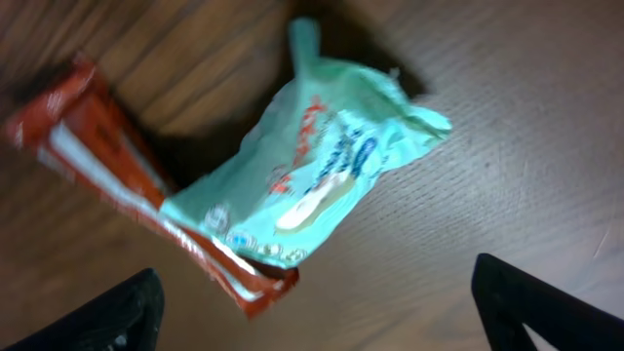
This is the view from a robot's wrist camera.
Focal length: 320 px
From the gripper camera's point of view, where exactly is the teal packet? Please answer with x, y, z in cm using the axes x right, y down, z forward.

(1.2, -1.6, 11.5)

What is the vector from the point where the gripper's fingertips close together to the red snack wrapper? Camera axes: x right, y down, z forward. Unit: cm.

(-10.9, -5.7, 4.9)

